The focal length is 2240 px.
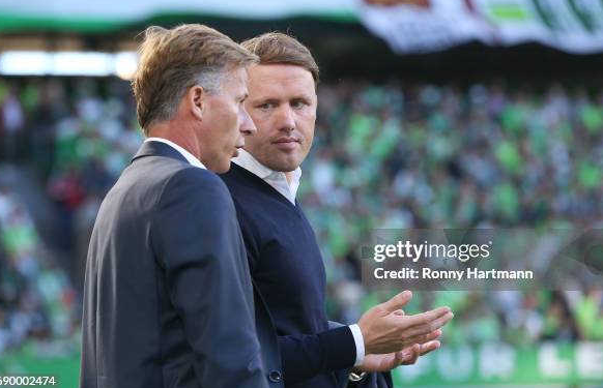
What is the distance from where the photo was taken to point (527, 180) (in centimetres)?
2723

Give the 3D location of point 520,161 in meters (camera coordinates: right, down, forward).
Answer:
(2.71, -0.40, 27.68)

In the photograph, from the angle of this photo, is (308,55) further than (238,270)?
Yes

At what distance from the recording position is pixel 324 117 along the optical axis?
27342 mm

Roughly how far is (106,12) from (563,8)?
19.0 feet

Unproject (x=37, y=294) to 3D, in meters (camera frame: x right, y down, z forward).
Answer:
(-2.78, 1.06, 23.61)

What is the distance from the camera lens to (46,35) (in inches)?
992

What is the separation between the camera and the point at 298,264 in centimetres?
492

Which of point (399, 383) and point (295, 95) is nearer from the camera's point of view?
point (295, 95)

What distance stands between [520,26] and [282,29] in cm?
353

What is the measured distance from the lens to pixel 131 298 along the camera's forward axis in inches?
152

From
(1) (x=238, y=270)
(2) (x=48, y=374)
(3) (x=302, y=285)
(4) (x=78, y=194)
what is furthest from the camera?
(4) (x=78, y=194)

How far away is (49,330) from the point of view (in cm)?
2291

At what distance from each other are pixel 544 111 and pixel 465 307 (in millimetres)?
4817

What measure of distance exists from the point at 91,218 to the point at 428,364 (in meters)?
3.96

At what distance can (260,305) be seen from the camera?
4746mm

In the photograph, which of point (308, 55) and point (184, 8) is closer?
point (308, 55)

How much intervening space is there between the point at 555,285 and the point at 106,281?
15.9 ft

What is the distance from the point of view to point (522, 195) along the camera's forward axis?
1058 inches

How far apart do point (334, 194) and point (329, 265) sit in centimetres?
186

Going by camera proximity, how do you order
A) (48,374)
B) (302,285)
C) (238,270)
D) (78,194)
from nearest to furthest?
1. (238,270)
2. (302,285)
3. (48,374)
4. (78,194)

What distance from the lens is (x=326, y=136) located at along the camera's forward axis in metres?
27.2

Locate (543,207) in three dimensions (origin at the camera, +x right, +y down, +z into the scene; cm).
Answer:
(289, 16, 2673)
